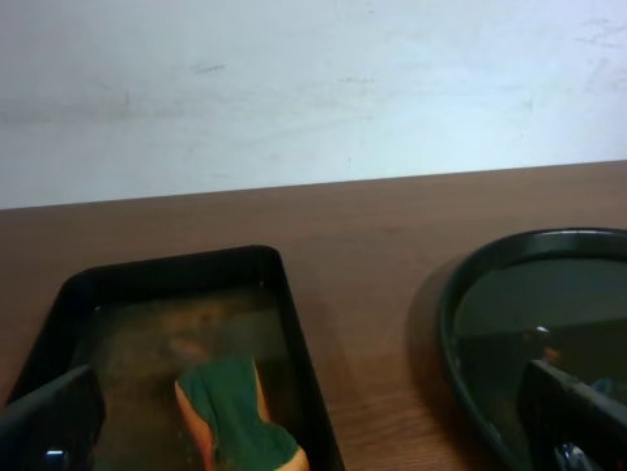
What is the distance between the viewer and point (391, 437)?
27.0 cm

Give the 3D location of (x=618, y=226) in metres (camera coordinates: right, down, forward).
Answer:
(0.362, -0.010, 0.498)

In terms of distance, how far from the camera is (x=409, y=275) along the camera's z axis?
42.5 centimetres

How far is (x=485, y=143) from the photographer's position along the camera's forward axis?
0.632 meters

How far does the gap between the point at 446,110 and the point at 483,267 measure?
10.89 inches

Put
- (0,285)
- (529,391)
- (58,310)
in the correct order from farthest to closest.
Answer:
(0,285) > (58,310) > (529,391)

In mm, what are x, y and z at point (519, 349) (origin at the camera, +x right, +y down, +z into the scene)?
(160, 89, 328)

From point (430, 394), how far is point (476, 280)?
0.485ft

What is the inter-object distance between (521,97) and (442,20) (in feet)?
0.552

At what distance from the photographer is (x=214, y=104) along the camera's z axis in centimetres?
55.0

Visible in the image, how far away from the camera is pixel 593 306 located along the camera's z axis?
370 mm

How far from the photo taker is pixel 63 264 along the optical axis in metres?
0.456

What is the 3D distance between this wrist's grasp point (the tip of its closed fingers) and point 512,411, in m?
0.243

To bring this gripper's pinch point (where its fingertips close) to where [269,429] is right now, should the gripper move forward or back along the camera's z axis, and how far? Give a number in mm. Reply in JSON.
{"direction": "forward", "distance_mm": 147}

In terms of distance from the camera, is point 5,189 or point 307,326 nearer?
point 307,326

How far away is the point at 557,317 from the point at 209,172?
453mm

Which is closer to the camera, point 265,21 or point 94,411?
point 94,411

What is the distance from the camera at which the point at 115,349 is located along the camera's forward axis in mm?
339

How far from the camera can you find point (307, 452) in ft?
0.852

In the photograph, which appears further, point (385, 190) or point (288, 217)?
point (385, 190)

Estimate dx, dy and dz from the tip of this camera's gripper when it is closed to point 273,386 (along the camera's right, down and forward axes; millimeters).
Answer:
(-28, 75, 210)

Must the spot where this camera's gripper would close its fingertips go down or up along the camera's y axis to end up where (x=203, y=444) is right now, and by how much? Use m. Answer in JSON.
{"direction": "down", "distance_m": 0.088}

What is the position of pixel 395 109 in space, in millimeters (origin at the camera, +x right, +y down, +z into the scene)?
(113, -175, 587)

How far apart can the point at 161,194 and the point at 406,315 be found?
39.6cm

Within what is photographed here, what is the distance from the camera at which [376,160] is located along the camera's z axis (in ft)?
2.037

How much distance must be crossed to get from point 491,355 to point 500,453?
3.70 inches

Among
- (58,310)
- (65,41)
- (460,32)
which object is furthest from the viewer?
(460,32)
